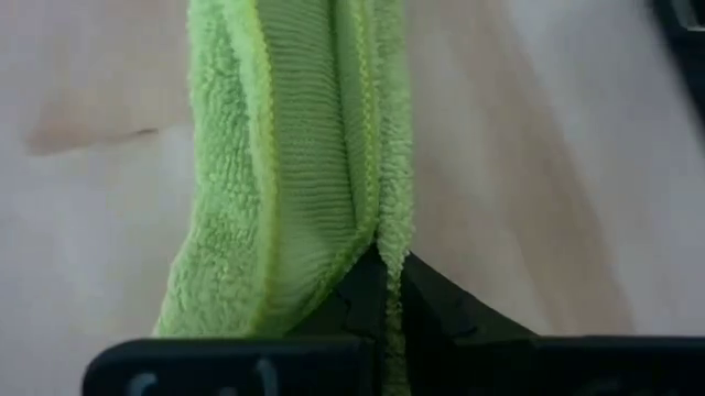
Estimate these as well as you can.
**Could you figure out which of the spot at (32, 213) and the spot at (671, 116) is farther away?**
The spot at (671, 116)

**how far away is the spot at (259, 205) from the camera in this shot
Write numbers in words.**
Ten centimetres

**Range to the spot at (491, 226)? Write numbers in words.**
Twelve centimetres

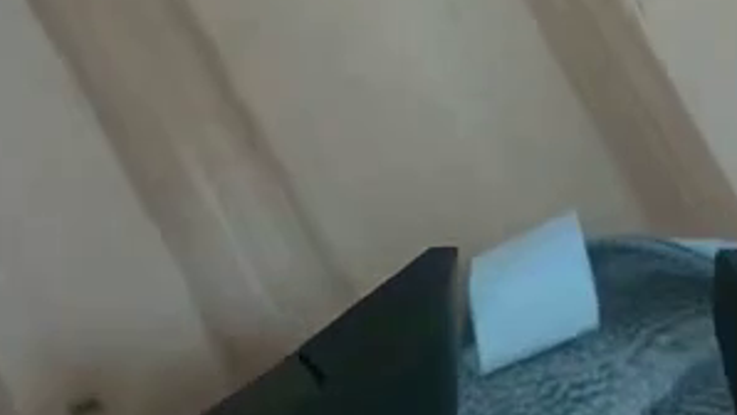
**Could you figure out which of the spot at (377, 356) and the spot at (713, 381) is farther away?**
The spot at (713, 381)

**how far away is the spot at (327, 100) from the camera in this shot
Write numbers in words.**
Fifteen centimetres

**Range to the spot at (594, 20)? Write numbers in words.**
Fifteen centimetres

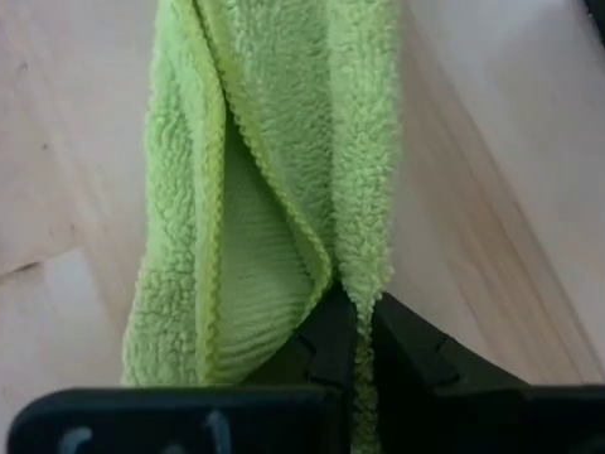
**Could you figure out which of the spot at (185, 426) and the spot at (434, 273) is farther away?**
The spot at (434, 273)

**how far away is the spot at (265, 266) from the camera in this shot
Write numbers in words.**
Eleven centimetres

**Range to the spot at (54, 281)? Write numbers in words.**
Ten centimetres

